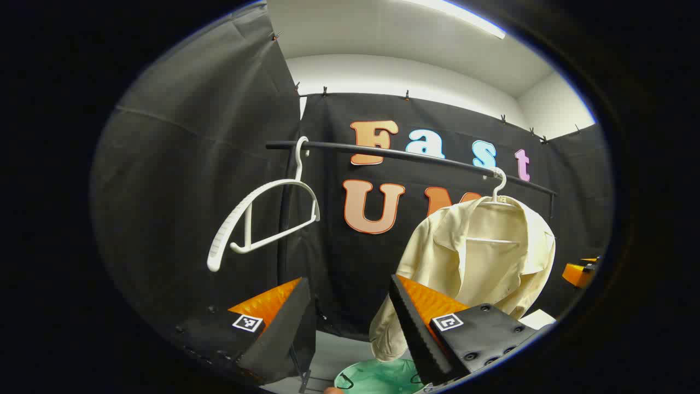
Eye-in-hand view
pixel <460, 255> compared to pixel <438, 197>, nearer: Pixel <460, 255>
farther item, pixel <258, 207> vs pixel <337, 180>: Pixel <337, 180>
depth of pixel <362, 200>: 0.972m
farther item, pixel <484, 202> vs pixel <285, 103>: Pixel <285, 103>
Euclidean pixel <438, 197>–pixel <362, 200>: 0.432m
